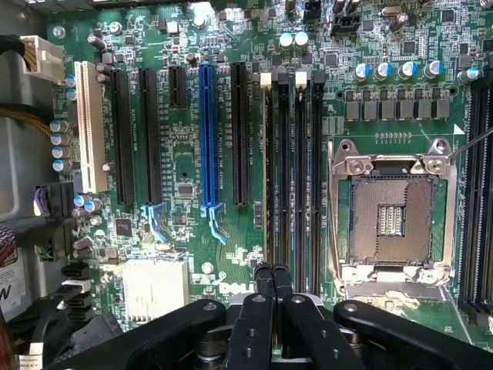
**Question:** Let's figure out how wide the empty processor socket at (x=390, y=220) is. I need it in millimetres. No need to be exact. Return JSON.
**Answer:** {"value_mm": 47}

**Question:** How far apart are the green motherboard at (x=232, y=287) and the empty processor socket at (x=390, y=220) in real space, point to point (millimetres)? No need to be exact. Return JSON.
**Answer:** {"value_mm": 114}

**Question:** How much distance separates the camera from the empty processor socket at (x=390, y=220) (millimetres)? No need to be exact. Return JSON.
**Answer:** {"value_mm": 193}

